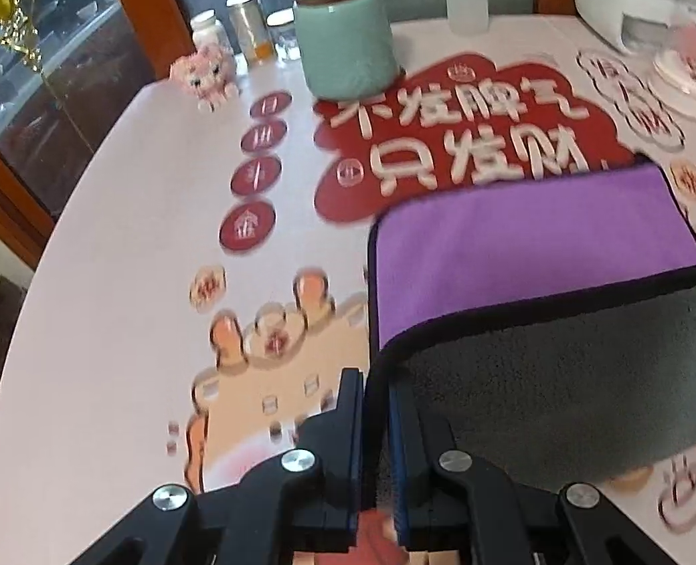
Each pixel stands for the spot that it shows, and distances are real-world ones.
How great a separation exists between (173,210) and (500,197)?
0.323 meters

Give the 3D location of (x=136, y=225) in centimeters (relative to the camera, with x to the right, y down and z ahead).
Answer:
(-23.4, -6.2, 40.9)

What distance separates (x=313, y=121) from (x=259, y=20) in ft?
0.766

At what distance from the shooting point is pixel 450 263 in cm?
29.7

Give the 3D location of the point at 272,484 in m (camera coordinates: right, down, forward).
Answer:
(-0.014, 0.037, 0.069)

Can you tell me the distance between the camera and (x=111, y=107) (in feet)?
2.515

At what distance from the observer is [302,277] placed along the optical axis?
1.061 ft

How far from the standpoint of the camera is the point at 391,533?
0.691ft

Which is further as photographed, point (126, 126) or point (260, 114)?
point (126, 126)

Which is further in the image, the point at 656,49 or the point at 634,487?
the point at 656,49

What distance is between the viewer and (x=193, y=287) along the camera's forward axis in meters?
0.342

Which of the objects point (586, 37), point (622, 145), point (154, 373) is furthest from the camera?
point (586, 37)

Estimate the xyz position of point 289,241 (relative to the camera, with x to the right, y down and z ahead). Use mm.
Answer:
(-50, -35, 347)

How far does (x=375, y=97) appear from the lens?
1.455ft

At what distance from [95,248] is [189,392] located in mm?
239

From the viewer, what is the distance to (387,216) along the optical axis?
33.4cm

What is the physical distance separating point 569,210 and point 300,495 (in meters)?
0.315

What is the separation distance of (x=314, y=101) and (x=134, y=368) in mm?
357

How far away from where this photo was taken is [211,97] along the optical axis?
50.0 cm

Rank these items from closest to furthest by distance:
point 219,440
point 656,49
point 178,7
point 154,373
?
1. point 219,440
2. point 154,373
3. point 656,49
4. point 178,7

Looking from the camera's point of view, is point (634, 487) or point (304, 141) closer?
point (634, 487)

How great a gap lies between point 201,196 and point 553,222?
0.339m

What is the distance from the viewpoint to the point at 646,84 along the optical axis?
388 millimetres
